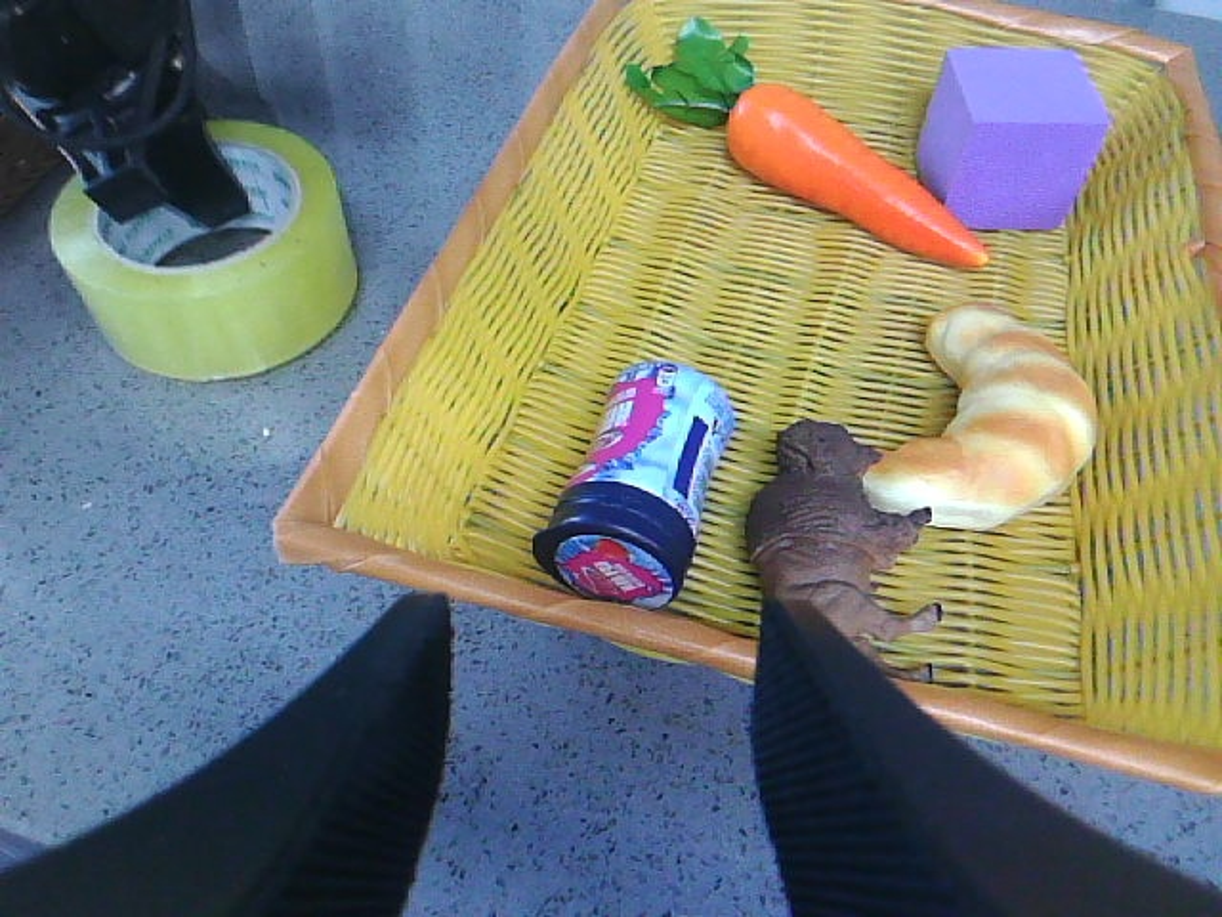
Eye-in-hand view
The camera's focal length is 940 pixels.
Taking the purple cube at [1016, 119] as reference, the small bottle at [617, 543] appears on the left side in the photo.
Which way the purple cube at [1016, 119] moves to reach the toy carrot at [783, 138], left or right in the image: left.
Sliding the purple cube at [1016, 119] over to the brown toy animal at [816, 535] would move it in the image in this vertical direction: down.
